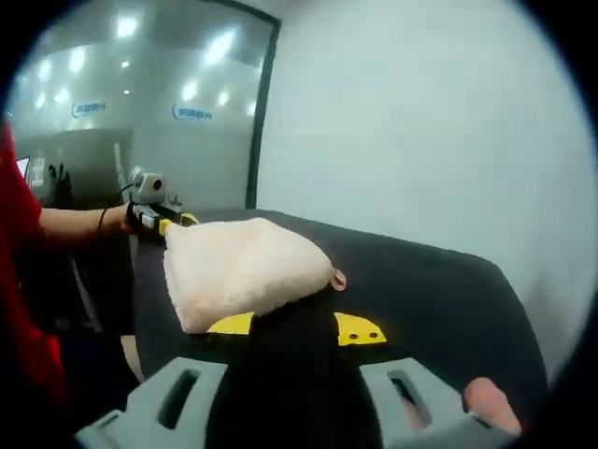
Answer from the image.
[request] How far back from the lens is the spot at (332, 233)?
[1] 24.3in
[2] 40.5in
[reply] 1
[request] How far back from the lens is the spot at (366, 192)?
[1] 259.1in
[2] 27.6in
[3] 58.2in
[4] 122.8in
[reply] 2
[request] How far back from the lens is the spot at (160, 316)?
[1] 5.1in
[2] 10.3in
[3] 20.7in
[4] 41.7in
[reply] 1
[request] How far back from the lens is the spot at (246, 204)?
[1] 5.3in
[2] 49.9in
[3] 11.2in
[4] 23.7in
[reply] 2
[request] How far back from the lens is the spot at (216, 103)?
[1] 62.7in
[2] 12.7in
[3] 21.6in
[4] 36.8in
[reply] 4
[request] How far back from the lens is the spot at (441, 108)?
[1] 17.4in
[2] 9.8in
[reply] 1
